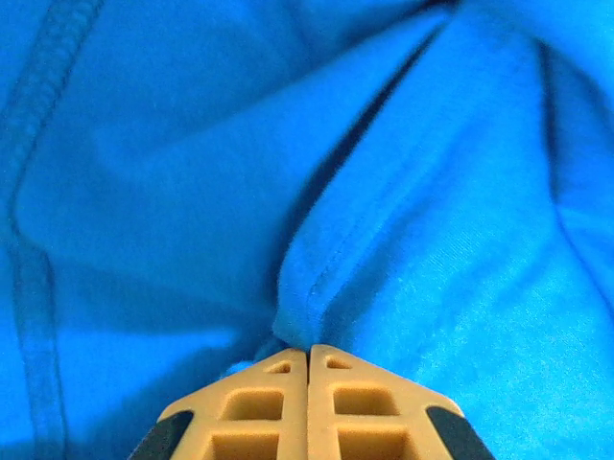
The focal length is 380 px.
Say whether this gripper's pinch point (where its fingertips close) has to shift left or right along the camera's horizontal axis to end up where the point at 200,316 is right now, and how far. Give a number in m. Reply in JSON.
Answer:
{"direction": "left", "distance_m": 0.027}

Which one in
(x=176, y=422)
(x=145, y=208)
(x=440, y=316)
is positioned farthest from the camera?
(x=440, y=316)

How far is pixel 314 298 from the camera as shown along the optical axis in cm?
9.3

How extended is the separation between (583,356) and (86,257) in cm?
16.2

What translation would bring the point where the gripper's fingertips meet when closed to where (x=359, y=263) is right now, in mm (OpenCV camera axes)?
(14, -25, 3)

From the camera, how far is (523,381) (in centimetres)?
12.9

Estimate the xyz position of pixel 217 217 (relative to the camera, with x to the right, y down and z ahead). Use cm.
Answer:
(-2.0, -0.2, 8.8)

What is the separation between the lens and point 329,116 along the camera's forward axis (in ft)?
0.27

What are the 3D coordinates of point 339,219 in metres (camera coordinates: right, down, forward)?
(0.009, -0.002, 0.089)

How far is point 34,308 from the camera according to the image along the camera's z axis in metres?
0.09

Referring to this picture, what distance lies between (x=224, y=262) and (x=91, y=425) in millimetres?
61

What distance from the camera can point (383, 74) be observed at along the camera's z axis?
80 millimetres

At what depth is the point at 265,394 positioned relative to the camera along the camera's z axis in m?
0.07

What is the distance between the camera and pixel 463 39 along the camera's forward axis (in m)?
0.08

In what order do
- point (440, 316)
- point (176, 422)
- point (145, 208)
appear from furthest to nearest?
point (440, 316) → point (145, 208) → point (176, 422)

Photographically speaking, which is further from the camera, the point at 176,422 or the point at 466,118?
the point at 466,118

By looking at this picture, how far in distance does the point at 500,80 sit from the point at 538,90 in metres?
0.01

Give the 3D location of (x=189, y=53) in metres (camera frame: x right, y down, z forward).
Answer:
(-0.024, -0.037, 0.079)

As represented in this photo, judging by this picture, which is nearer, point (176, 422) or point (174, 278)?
point (176, 422)

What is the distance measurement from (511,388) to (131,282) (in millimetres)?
128

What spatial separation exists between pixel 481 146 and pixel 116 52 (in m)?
0.09

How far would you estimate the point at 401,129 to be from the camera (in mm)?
86

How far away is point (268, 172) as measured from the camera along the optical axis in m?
0.09

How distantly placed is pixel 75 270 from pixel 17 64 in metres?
0.04

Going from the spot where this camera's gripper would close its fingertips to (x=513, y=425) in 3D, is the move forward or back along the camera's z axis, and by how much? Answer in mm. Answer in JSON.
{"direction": "forward", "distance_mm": 41}

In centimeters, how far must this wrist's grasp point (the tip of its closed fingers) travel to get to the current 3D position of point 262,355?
1.4
